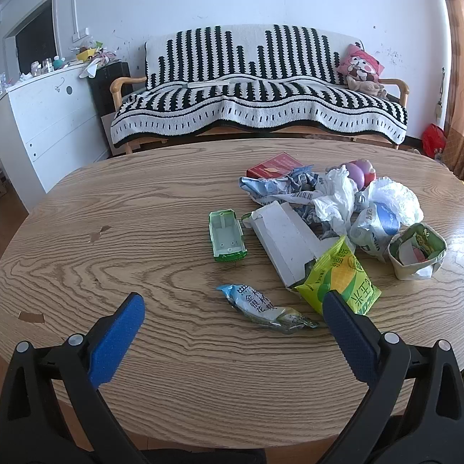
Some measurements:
How far does the camera sit from the flattened white carton?
A) 38.5 cm B) 21.7 cm
-> B) 21.7 cm
The green plastic tray seen at (227, 237) and the red box seen at (273, 165): distance?
A) 17.3 cm B) 27.1 cm
-> A) 17.3 cm
Determine the physical width of the green plastic tray.
A) 2.0 cm B) 0.6 cm C) 3.6 cm D) 1.1 cm
-> C) 3.6 cm
Which is the closer of the two, the red box or the yellow-green snack bag?
A) the red box B) the yellow-green snack bag
-> B) the yellow-green snack bag
Report the depth value at the oval wooden table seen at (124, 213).
A) 56.0 cm B) 32.3 cm
-> B) 32.3 cm
